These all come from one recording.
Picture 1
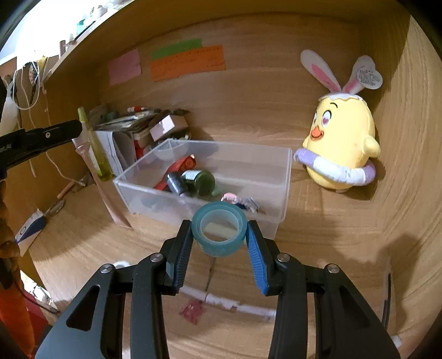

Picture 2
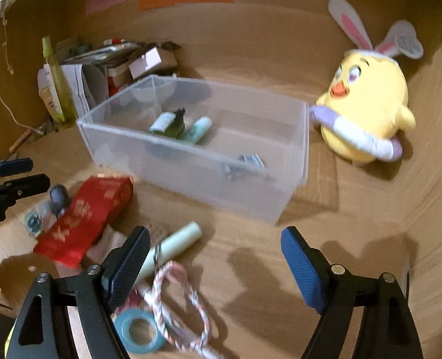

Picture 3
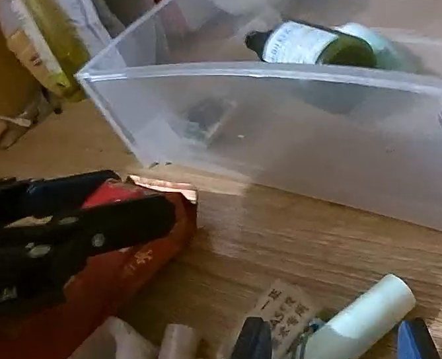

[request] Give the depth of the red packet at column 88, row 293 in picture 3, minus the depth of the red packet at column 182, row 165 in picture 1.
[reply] -16.3 cm
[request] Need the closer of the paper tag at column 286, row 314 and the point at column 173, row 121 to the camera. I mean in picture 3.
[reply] the paper tag at column 286, row 314
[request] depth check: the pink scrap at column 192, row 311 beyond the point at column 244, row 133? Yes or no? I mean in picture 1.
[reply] no
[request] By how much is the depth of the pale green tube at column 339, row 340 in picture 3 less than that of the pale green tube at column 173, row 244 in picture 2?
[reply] 4.0 cm
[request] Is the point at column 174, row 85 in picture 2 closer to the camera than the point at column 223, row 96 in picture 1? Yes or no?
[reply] yes
